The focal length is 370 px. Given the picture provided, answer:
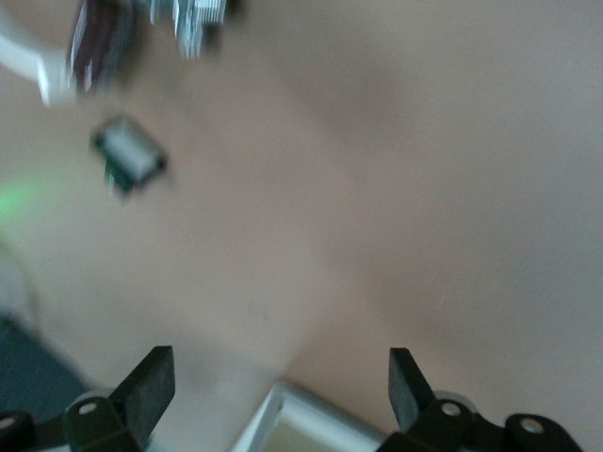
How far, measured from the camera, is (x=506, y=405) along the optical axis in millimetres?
309

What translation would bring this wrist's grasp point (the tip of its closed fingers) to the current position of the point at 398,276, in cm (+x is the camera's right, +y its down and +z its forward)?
(8.1, -2.7, 11.1)

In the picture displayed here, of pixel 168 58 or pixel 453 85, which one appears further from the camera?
pixel 168 58

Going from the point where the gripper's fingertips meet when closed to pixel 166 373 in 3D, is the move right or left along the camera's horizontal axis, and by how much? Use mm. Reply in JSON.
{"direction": "left", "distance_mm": 44}

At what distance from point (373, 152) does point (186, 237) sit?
0.655 feet

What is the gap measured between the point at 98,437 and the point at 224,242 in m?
0.24

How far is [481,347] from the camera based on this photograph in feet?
0.93

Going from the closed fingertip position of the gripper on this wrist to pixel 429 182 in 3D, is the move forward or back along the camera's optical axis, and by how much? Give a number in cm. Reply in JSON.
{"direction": "forward", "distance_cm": 6.1}

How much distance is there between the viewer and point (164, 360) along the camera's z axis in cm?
14.1

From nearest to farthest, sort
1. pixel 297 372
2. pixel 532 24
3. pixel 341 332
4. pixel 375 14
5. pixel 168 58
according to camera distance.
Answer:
pixel 532 24 < pixel 375 14 < pixel 168 58 < pixel 341 332 < pixel 297 372

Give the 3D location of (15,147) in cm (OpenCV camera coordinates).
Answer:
(-28.9, -8.3, 36.2)

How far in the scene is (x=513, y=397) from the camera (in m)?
0.30

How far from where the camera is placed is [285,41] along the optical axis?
8.28 inches

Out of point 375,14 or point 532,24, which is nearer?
point 532,24

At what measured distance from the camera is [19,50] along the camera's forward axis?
0.881 ft

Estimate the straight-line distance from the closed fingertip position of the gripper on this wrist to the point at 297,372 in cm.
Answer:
25.6

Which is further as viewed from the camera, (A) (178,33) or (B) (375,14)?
(A) (178,33)

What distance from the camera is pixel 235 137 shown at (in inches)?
10.20

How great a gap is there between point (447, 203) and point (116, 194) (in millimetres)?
292

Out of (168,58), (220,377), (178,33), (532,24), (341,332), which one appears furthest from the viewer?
(220,377)

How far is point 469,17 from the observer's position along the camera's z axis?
0.566ft

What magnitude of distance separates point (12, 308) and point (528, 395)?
748 mm

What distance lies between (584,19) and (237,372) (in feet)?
1.46

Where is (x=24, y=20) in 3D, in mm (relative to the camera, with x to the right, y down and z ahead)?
(-208, -156, 271)

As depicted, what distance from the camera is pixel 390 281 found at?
0.919 feet

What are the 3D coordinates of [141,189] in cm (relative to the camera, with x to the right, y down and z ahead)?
(-14.6, -3.6, 32.7)

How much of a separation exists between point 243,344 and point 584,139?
35.4 cm
